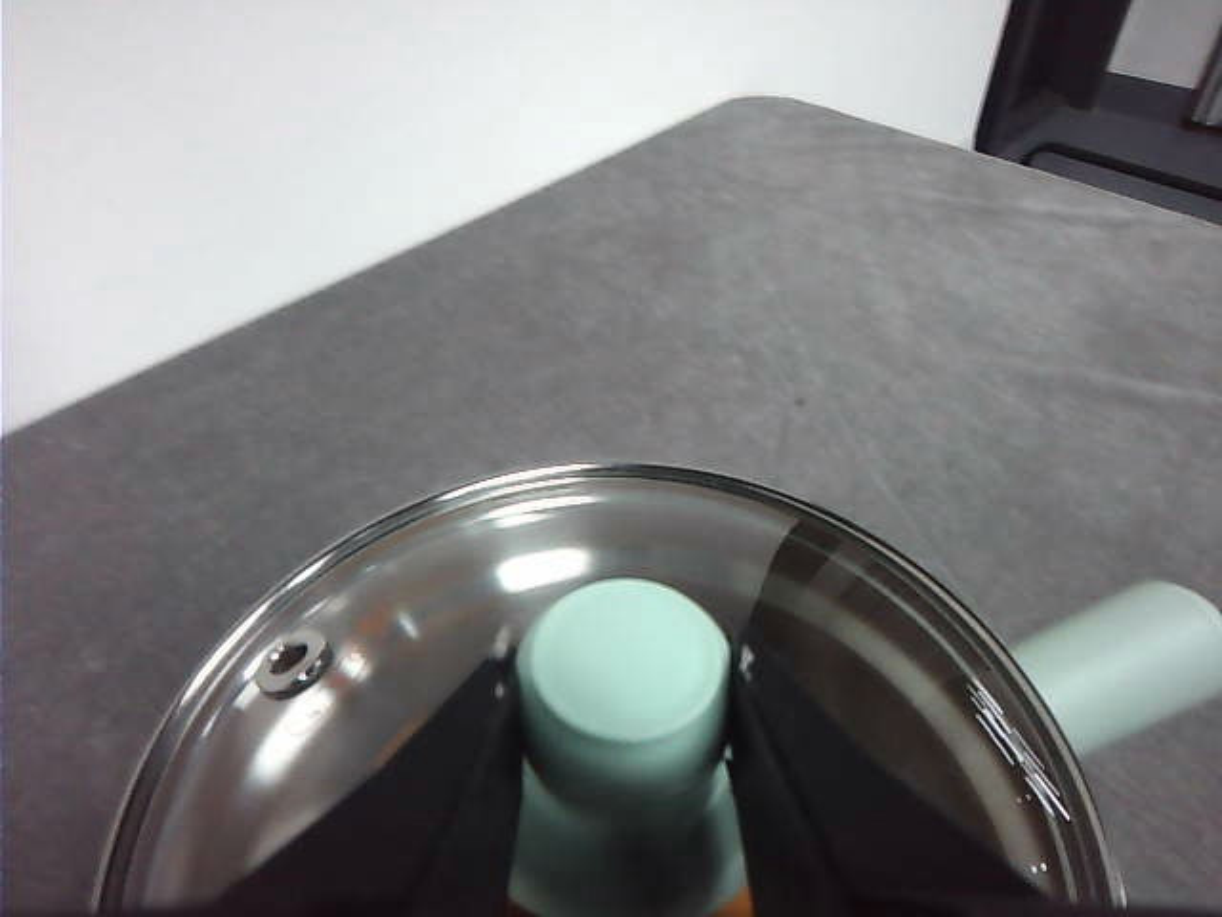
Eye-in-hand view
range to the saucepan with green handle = 0.117 m
